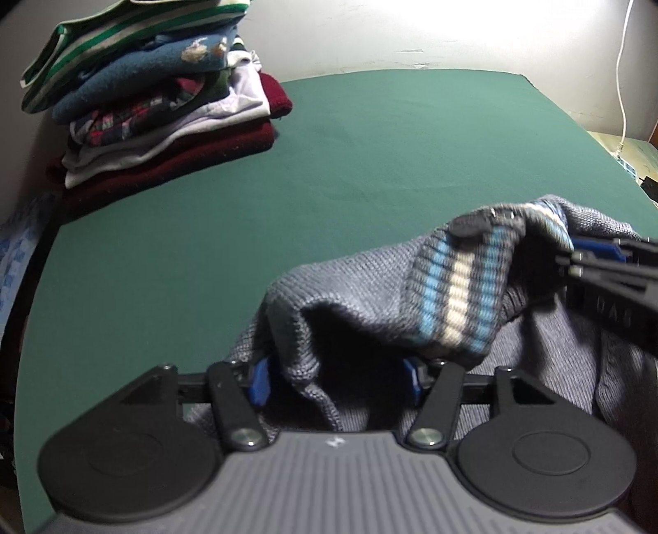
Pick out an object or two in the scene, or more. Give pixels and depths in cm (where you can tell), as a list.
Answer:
- green table cover [370, 155]: 28.3 cm
- grey knitted sweater [349, 288]

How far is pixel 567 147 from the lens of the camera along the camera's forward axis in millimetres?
303

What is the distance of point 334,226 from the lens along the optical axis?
231mm

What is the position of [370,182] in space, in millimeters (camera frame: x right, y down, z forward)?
(27, -81, 259)

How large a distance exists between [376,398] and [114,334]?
196mm

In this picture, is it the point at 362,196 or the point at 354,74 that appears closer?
the point at 362,196

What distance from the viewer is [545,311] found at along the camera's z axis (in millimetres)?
171

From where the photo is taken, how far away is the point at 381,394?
0.143 metres

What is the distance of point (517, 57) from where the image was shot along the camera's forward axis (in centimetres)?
42.8

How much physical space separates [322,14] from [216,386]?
1.642 feet

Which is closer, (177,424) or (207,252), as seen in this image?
(177,424)

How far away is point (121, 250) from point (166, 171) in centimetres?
9.7

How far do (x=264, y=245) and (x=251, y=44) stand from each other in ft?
1.187

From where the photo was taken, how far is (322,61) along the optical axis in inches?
16.10

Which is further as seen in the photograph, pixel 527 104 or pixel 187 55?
pixel 527 104

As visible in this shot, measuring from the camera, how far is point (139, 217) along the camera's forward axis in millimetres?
253

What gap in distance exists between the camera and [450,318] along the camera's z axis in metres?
0.116

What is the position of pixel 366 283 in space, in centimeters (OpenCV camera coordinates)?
(1.0, 0.3, 11.9)
